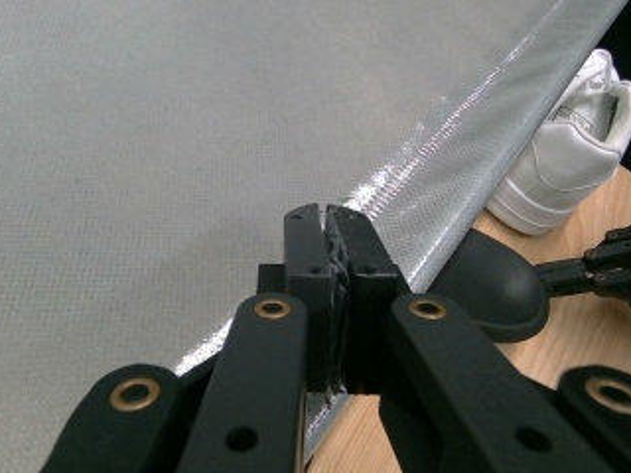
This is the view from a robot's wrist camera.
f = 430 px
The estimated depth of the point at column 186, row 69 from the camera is 15.2 centimetres.
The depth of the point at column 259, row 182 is 14.2 centimetres.
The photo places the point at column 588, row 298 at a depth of 39.7 centimetres.
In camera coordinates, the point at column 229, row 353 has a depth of 6.2 centimetres.
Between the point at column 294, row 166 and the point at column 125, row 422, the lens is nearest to the point at column 125, row 422.
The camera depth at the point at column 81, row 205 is 12.2 centimetres.
